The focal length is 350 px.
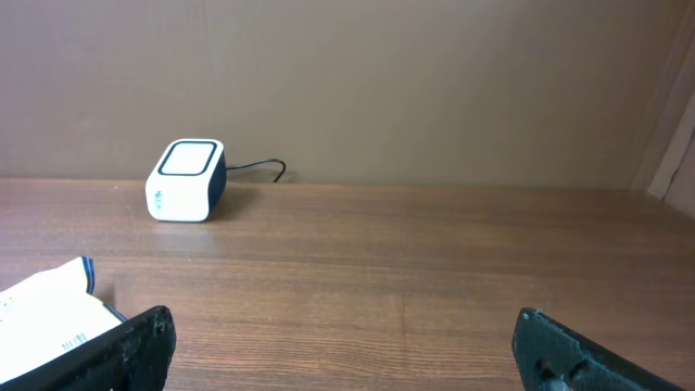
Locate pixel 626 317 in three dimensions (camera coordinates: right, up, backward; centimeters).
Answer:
(28.4, -12.4, -35.1)

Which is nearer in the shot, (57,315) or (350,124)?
(57,315)

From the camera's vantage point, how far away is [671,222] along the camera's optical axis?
533 millimetres

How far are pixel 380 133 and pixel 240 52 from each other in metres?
0.261

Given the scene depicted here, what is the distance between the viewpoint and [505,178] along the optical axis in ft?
2.085

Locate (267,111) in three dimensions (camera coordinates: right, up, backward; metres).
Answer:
(-0.129, 0.140, -0.594)

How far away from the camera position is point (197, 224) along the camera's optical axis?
50.0 cm

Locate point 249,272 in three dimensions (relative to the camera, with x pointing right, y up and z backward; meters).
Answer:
(-0.109, -0.090, -0.405)

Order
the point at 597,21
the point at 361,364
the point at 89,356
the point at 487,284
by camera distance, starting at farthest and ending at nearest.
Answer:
the point at 597,21 > the point at 487,284 > the point at 361,364 > the point at 89,356

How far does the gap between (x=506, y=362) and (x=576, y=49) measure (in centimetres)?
49.5

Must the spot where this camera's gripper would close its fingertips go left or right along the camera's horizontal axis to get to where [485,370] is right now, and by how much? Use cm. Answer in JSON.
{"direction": "right", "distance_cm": 11.8}

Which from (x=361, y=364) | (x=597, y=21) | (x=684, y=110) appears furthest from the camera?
(x=684, y=110)

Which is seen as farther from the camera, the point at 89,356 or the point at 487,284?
the point at 487,284

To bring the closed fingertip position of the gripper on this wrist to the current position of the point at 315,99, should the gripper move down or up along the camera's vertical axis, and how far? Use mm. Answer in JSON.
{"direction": "up", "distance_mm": 192}

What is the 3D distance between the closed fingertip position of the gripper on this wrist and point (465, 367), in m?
0.250

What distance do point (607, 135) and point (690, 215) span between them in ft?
0.562

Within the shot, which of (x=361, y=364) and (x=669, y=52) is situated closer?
(x=361, y=364)

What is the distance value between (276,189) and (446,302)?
35.0 cm

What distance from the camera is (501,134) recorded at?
1.976 ft

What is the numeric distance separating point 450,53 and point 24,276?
24.84 inches

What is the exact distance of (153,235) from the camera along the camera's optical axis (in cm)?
47.1

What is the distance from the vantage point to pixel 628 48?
542 mm

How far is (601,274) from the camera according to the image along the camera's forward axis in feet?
1.353

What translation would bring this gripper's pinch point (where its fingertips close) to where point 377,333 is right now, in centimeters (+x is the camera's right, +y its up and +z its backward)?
(3.1, -9.4, -23.0)

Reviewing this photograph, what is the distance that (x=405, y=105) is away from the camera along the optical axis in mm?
585

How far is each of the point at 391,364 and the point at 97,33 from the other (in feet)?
2.081

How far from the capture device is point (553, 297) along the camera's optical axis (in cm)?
37.5
